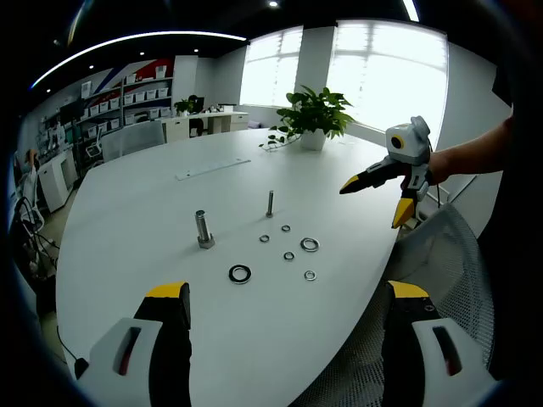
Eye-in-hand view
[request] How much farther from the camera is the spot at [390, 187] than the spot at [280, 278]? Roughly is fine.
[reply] 0.4 metres
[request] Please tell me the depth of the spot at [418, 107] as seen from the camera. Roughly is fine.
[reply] 1.4 metres
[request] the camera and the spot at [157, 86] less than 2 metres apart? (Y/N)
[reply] N
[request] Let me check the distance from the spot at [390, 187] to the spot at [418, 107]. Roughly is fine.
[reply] 1.8 metres
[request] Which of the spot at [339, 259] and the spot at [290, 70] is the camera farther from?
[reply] the spot at [290, 70]
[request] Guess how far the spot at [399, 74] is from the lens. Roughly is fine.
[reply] 1.4 metres
